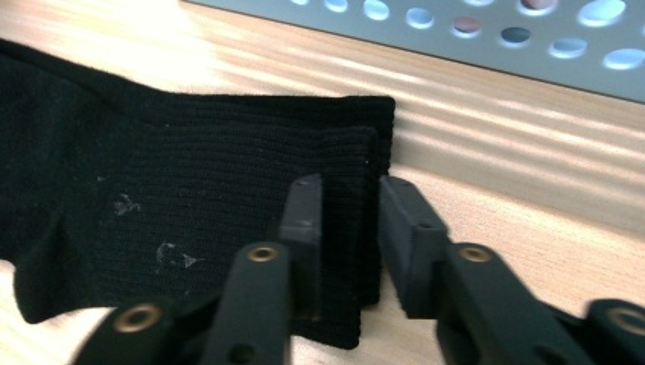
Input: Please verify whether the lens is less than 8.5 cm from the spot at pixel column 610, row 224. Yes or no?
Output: No.
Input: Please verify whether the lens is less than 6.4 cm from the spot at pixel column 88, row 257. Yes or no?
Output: No.
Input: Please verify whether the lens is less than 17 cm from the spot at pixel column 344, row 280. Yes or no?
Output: Yes.
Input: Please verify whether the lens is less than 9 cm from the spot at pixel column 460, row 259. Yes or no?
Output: Yes.
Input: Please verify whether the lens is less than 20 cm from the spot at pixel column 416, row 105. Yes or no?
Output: Yes.
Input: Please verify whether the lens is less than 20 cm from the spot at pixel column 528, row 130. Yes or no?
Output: Yes.
